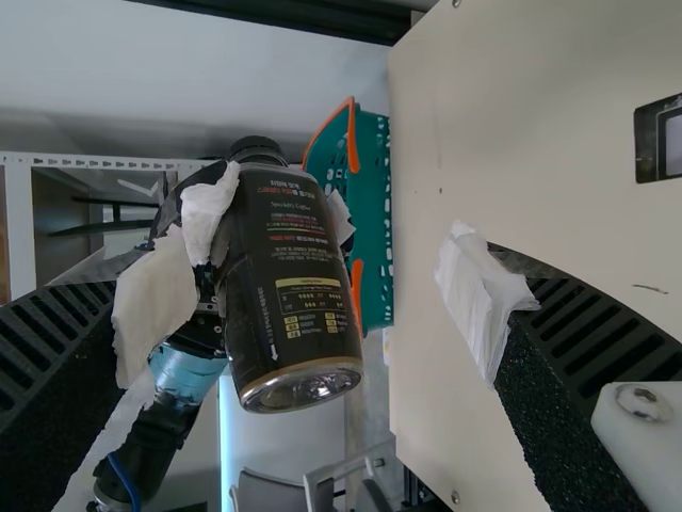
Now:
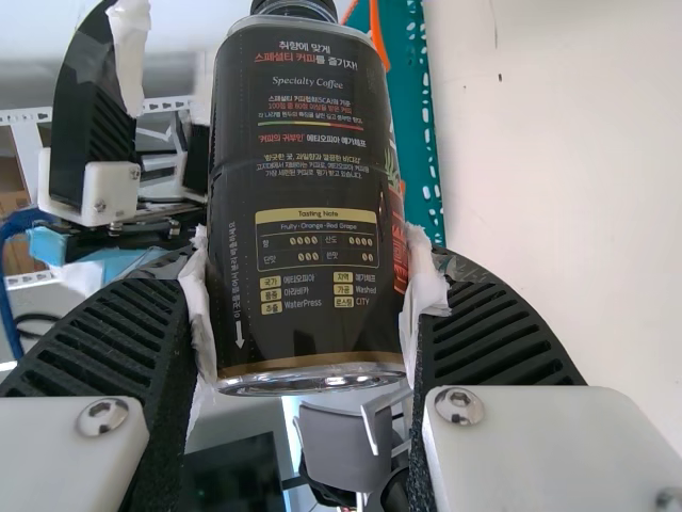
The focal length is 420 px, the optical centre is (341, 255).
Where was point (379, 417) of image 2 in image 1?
[321, 490]
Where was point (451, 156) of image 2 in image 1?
[402, 243]
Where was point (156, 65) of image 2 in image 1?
[153, 129]
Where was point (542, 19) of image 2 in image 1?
[469, 156]
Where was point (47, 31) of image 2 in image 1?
[64, 93]
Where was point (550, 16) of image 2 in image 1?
[474, 156]
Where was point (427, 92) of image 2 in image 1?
[388, 190]
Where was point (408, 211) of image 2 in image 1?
[364, 284]
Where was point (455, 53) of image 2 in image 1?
[410, 165]
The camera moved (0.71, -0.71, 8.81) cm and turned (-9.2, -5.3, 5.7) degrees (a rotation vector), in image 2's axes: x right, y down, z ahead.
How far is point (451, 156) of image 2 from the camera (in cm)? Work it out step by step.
Same point in image 1: (402, 243)
Lens distortion: small
With the camera's turn undone = (402, 243) rotated by (9.2, 5.3, -5.7) degrees = (439, 166)
Parallax in x = 439 - 451 = -12 px
Pixels from centre = 439 - 341 = 98 px
Depth = (focal length · move right - pixels from centre · move ahead) / parallax = (420 · 0.71 - 98 · 8.81) / (-12) = (298.2 - 863.38) / (-12) = -565.18 / (-12) = 47.1 cm
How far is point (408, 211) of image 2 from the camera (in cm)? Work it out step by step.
Same point in image 1: (364, 284)
Lens distortion: small
With the camera's turn undone = (364, 284) rotated by (9.2, 5.3, -5.7) degrees = (403, 212)
Parallax in x = 403 - 408 = -5 px, too small to triangulate
Depth by eye ≈ 51.6 cm
